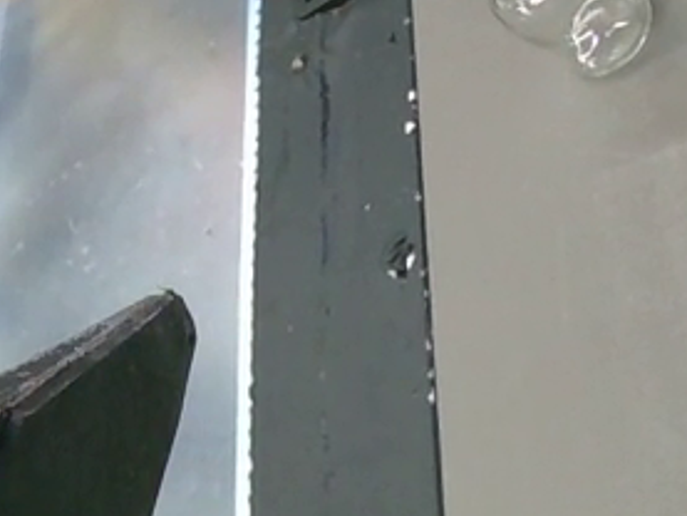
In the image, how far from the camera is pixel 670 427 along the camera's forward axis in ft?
1.083

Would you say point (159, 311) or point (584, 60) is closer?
point (159, 311)

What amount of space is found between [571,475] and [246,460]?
18.9cm

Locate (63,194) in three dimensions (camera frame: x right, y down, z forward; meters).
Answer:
(-0.193, -0.046, 0.719)

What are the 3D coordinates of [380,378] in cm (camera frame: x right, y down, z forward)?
(1.8, 5.3, 44.0)

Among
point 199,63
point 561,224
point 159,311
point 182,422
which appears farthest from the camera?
point 199,63

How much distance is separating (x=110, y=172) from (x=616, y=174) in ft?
1.312

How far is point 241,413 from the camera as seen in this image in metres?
0.506

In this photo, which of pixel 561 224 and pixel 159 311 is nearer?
pixel 159 311

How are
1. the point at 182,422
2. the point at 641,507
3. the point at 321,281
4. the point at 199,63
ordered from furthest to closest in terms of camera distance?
the point at 199,63
the point at 182,422
the point at 321,281
the point at 641,507

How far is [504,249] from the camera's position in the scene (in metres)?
0.407

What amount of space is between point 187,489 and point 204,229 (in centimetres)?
14.4

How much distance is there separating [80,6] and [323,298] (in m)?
0.427

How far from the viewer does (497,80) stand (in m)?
0.435

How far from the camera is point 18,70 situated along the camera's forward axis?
2.759 ft

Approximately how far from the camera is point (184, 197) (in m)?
0.600

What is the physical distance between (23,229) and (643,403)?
0.533m

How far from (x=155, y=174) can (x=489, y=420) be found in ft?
1.050

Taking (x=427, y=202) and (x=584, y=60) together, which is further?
(x=427, y=202)

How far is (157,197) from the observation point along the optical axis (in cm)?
62.2

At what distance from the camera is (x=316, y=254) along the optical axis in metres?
0.494

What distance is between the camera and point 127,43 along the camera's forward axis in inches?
28.05

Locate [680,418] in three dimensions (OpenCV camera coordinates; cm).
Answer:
(11.7, 5.6, 32.9)
